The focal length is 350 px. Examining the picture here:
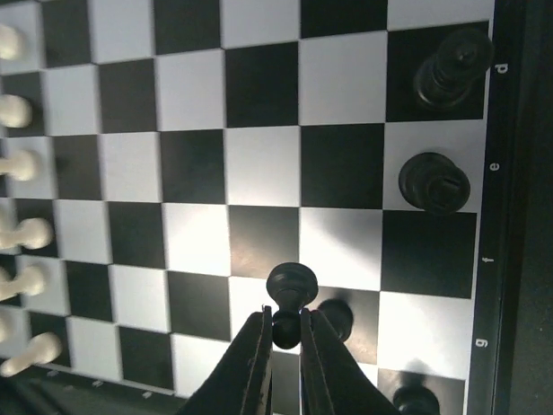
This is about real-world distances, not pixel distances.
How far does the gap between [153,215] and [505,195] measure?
14.1 cm

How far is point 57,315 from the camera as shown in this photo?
18.9 centimetres

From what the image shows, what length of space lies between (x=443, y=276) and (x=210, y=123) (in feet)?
0.355

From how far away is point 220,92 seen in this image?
14.3cm

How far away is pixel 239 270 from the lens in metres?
0.151

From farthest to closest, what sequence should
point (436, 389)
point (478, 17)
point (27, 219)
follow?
point (27, 219)
point (436, 389)
point (478, 17)

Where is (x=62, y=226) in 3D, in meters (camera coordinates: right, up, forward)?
(-0.110, -0.010, 0.179)

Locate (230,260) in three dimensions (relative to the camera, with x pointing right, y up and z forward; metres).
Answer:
(-0.020, -0.023, 0.152)

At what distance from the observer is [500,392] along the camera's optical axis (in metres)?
0.127

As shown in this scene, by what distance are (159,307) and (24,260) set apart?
8.7cm

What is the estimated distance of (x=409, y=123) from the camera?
0.404ft

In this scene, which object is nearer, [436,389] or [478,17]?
[478,17]

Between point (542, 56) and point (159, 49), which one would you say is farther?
point (159, 49)

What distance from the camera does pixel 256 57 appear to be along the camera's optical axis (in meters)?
0.136

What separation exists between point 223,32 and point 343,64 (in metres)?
0.050

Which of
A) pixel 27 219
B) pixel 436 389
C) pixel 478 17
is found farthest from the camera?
pixel 27 219

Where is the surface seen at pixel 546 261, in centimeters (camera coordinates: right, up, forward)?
(10.1, -2.0, 13.0)

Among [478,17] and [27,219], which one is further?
[27,219]

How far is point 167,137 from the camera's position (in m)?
0.153

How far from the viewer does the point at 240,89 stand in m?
0.140

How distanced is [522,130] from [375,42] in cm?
5.7

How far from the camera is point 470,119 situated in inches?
4.62

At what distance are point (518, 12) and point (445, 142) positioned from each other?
44mm
